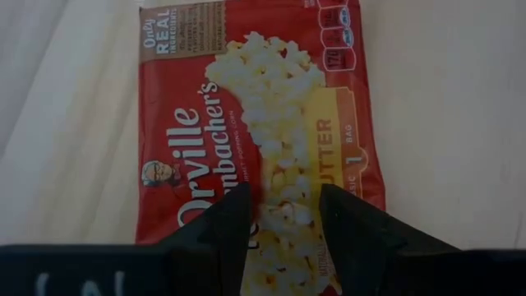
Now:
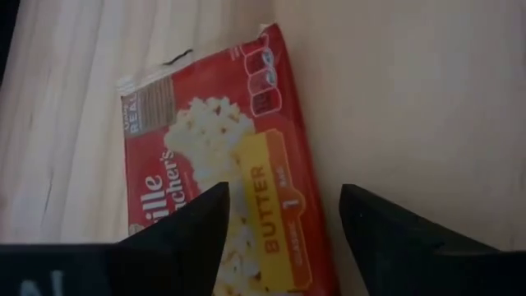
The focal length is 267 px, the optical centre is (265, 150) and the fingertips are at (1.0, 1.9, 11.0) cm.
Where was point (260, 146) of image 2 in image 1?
[330, 101]
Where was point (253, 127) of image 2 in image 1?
[324, 81]
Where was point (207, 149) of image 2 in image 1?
[266, 91]
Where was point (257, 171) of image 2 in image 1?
[323, 124]
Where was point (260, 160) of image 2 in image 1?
[328, 115]
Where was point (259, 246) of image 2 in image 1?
[314, 198]
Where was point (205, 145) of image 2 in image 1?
[263, 86]
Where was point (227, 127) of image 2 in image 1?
[293, 73]
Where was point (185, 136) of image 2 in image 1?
[237, 71]
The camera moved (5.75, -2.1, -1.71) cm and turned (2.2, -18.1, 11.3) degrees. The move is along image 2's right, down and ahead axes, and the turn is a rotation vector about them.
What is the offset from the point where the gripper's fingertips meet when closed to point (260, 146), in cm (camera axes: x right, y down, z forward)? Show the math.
Same point in image 1: (330, 101)
Lens distortion: small
Without the rotation = (330, 101) rotated by (-2.2, 18.1, -11.3) degrees = (417, 83)
Shift in x = 417 - 260 = 157 px
Pixels from centre = 417 - 265 = 152 px
Depth = (focal length * move right - pixels from centre * move ahead) / shift = (267 * 5.75 - 152 * (-1.71)) / 157 = (1535.25 - (-259.92)) / 157 = 1795.17 / 157 = 11.4 cm
Right of the camera = (x - centre x) * depth / focal length = (260 - 265) * 11.4 / 267 = -0.2 cm
Down from the camera = (y - centre y) * depth / focal length = (146 - 150) * 11.4 / 267 = -0.2 cm
From the fingertips = (right, down, depth) - fingertips = (-0.2, -0.2, 11.4) - (1.0, 1.9, 11.0) = (-1.2, -2.1, 0.4) cm
Would the fingertips close on that exact spot? maybe
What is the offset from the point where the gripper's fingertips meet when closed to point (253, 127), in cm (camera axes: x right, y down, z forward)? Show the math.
Same point in image 1: (324, 81)
Lens distortion: small
Without the rotation = (324, 81) rotated by (-2.2, 18.1, -11.3) degrees = (404, 64)
Shift in x = 404 - 253 = 151 px
Pixels from centre = 404 - 265 = 139 px
Depth = (focal length * move right - pixels from centre * move ahead) / shift = (267 * 5.75 - 139 * (-1.71)) / 151 = (1535.25 - (-237.69)) / 151 = 1772.94 / 151 = 11.7 cm
Right of the camera = (x - centre x) * depth / focal length = (253 - 265) * 11.7 / 267 = -0.5 cm
Down from the camera = (y - centre y) * depth / focal length = (127 - 150) * 11.7 / 267 = -1.0 cm
From the fingertips = (right, down, depth) - fingertips = (-0.5, -1.0, 11.7) - (1.0, 1.9, 11.0) = (-1.5, -2.9, 0.7) cm
Would the fingertips close on that exact spot? no
